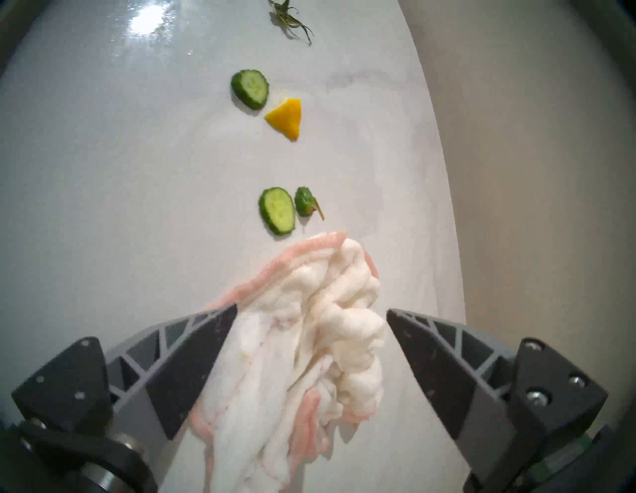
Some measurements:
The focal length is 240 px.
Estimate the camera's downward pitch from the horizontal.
39 degrees
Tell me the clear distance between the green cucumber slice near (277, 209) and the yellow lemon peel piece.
0.043 meters
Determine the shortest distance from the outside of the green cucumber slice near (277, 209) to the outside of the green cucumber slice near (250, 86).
0.052 meters
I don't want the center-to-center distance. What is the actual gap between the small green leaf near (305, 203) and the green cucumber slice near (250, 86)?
0.057 meters
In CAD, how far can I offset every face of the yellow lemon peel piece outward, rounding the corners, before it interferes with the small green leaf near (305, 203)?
0.036 meters
